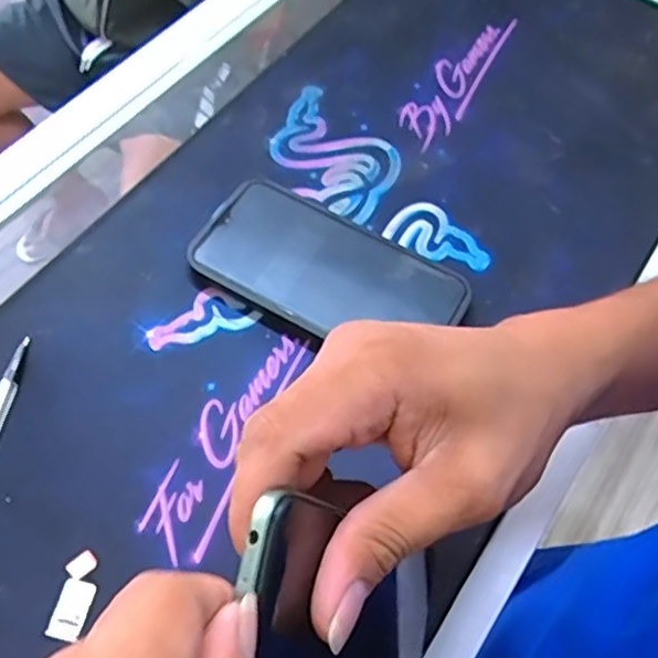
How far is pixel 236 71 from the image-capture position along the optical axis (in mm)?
1235

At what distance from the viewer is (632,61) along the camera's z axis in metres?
0.53

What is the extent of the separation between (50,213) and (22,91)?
15.56 inches

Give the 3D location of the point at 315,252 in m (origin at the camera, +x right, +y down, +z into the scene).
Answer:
(-0.008, -0.046, 0.412)

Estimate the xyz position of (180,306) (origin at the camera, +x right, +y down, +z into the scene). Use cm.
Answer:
(-8.7, -1.3, 40.1)

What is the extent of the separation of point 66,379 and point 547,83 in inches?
15.17

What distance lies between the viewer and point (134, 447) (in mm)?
358

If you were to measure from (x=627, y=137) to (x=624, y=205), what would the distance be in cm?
5.8

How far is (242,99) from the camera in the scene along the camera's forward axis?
477mm

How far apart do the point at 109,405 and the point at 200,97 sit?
0.94 meters

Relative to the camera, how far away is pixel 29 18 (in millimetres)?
1183

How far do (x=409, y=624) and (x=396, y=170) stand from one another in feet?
0.91

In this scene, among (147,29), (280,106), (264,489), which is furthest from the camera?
(147,29)

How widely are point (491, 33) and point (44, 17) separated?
96.0cm

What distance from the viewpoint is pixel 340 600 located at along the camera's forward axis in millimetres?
201

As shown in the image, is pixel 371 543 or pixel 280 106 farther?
pixel 280 106

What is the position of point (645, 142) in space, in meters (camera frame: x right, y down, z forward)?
(0.218, -0.129, 0.483)

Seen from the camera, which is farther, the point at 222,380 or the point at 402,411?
the point at 222,380

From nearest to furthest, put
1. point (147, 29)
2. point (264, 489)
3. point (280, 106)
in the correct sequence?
point (264, 489)
point (280, 106)
point (147, 29)

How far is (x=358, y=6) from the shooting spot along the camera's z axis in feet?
1.70

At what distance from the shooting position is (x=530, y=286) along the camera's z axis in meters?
0.42

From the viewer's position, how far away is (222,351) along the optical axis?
39.0cm
